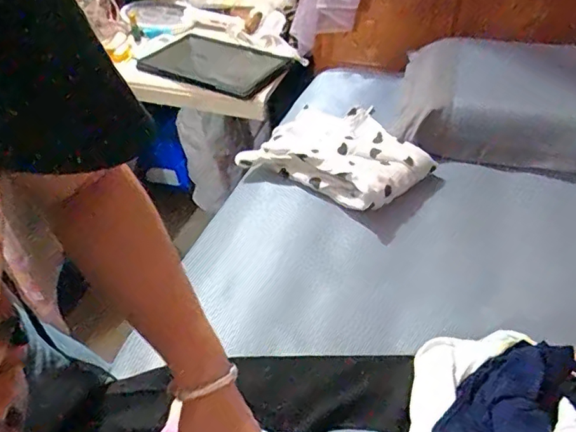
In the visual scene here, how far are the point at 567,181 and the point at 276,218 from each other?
20.65 inches

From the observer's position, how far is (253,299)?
3.310 ft

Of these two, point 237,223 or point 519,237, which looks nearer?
point 519,237

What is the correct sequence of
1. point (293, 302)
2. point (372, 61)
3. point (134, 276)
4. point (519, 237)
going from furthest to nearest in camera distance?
point (372, 61) > point (293, 302) > point (519, 237) > point (134, 276)

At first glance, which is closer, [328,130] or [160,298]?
[160,298]

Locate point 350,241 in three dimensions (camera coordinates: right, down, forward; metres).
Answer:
(0.106, 0.042, 0.853)

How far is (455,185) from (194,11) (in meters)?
0.95

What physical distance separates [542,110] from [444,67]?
240 mm

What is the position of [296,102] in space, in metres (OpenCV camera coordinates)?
(0.021, -0.284, 1.271)

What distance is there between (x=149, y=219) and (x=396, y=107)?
0.81 metres

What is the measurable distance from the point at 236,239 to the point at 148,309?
0.60 m

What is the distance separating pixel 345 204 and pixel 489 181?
11.10 inches

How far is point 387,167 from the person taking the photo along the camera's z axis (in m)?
0.85

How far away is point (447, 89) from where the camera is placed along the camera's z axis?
1.20 metres

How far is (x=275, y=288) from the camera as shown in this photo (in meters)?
0.98

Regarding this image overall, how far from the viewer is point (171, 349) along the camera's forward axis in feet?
1.37

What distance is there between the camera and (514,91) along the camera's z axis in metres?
1.05

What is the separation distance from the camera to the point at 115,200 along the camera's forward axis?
0.40 metres

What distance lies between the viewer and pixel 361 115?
0.96 metres

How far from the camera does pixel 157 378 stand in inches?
23.00

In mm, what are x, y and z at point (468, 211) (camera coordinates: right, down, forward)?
(310, -8, 869)

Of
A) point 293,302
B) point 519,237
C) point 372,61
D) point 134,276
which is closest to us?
point 134,276
